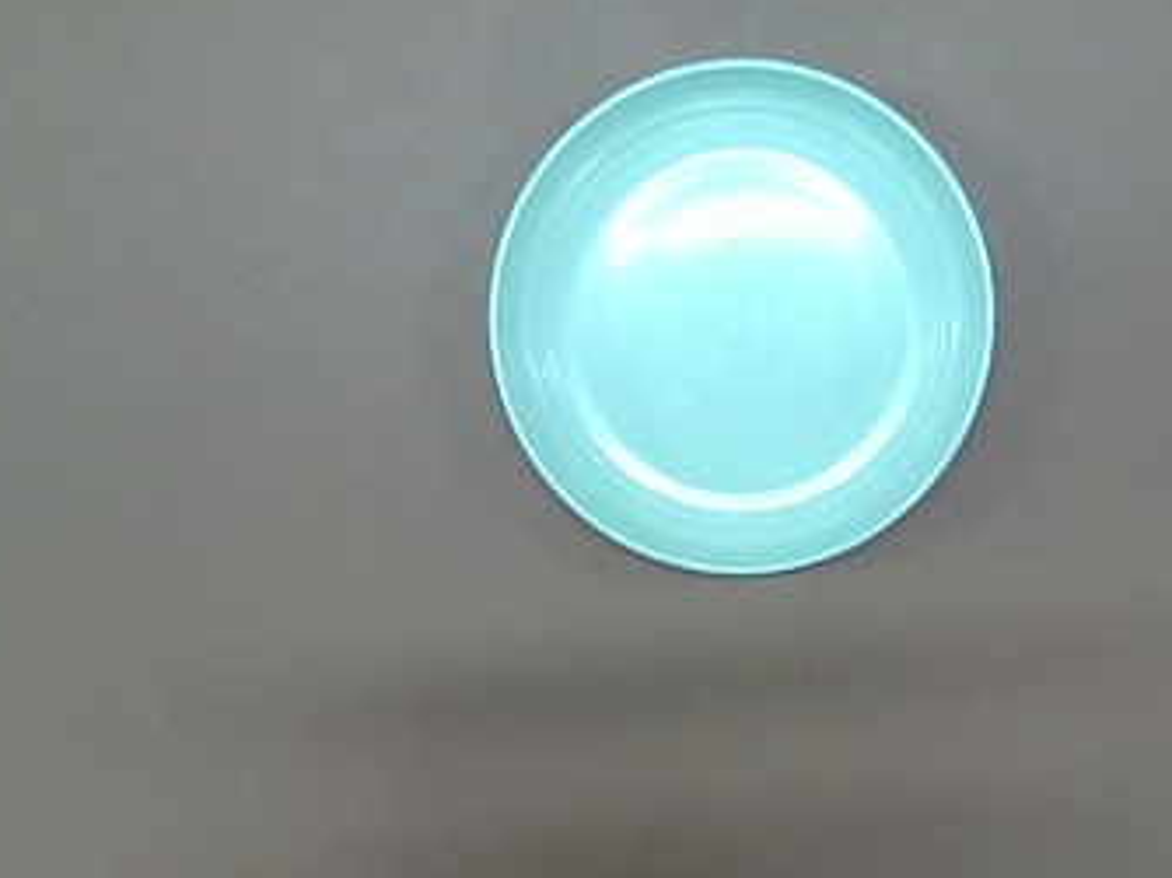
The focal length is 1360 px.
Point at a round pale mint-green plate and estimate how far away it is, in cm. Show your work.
Position in the image: (739, 306)
Opposite edges: (741, 61), (741, 571)
Span in pixels = 571 - 61 = 510 px
Real span ≈ 19.8 cm
Distance from the camera = focal length · real span / span in pixels = 1360 · 19.8 / 510 = 52.8 cm
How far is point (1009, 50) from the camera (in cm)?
53.7
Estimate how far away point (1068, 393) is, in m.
0.563
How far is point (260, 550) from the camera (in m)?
0.578
